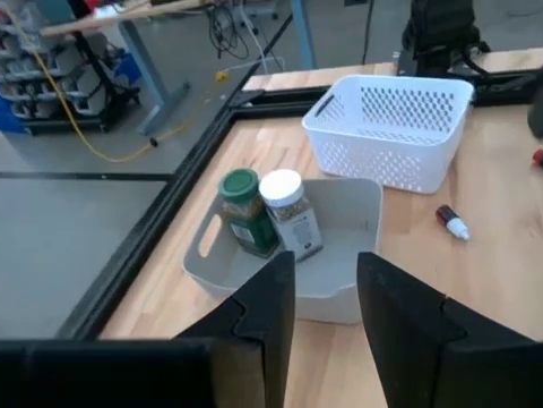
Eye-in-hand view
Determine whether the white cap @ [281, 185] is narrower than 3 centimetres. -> No.
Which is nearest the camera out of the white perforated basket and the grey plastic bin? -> grey plastic bin
